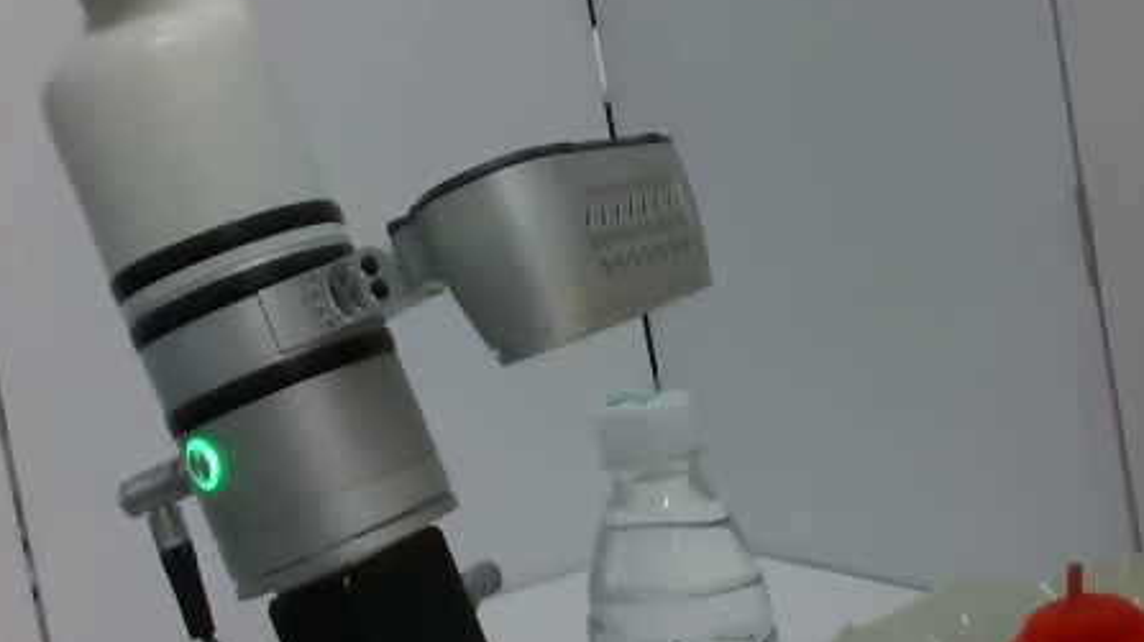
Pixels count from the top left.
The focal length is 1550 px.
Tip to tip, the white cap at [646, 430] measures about 3.0 centimeters.
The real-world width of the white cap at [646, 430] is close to 2.1 centimeters.
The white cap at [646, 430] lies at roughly 47.9 centimeters from the camera.
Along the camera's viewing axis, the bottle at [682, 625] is 47.5 centimeters out.
